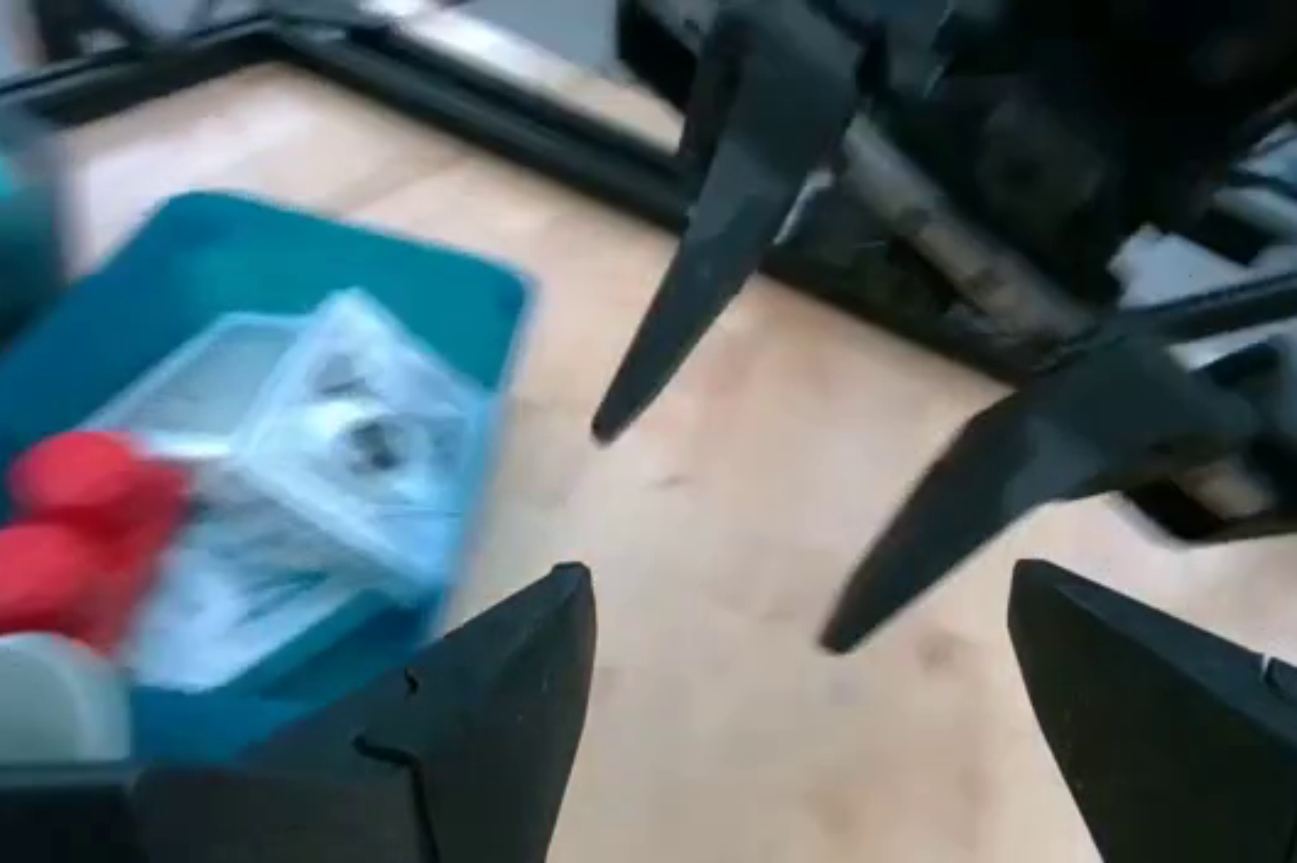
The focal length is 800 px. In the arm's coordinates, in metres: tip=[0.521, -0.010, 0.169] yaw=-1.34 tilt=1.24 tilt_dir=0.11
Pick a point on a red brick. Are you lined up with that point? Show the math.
Red brick: pixel (45, 530)
Spot straight below the gripper: below the image
Error right in the image ≈ -0.145 m
Error up in the image ≈ 0.059 m
Image right, in the arm's axes = (cos(yaw), sin(yaw)) = (cos(-1.34), sin(-1.34)) = (0.229, -0.973)
Image up, in the arm's axes = (-sin(yaw), cos(yaw)) = (0.973, 0.229)
Move = error right · image right + error up · image up = -0.145 · (0.229, -0.973) + 0.059 · (0.973, 0.229) = (0.024, 0.155) m
New position = tip + move = (0.521, -0.010) + (0.024, 0.155) = (0.545, 0.145) m
Length of the move = √(0.024² + 0.155²) = 0.157 m
Lined up (within 0.02 m)? 0.157 ≥ 0.02, so no
